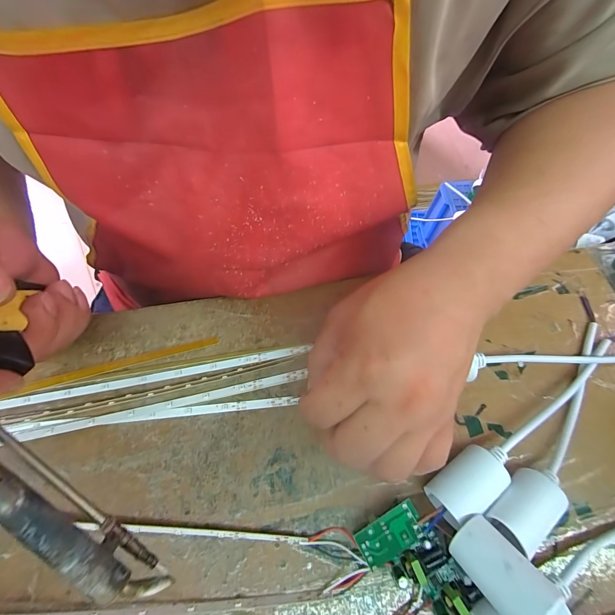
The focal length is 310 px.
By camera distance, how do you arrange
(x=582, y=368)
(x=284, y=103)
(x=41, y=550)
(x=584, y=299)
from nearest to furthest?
1. (x=41, y=550)
2. (x=284, y=103)
3. (x=582, y=368)
4. (x=584, y=299)

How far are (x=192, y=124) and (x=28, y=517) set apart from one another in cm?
19.3

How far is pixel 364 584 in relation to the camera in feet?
0.590

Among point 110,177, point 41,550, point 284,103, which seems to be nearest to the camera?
point 41,550

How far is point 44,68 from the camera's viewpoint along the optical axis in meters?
0.156

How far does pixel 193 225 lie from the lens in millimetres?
199

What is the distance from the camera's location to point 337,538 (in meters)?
0.189

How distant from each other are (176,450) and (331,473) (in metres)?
0.105

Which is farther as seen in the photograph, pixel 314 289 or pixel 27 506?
pixel 314 289

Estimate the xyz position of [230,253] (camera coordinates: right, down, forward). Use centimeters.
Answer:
(-5.1, -3.5, 20.3)

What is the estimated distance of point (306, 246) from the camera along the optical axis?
0.212 metres

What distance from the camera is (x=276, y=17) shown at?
133 millimetres

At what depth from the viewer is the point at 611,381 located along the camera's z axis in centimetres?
23.3

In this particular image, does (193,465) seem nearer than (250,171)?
No

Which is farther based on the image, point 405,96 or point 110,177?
point 110,177

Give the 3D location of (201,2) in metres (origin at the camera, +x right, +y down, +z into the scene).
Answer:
(-0.047, -0.135, 0.138)

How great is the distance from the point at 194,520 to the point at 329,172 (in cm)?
22.9

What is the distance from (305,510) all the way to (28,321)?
0.659 feet

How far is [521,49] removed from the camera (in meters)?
0.195

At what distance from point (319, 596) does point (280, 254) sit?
0.203 metres

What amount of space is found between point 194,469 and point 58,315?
13.1 centimetres

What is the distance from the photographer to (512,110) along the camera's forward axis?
0.233 metres

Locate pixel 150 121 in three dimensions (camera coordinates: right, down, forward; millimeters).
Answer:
(-90, -107, 178)
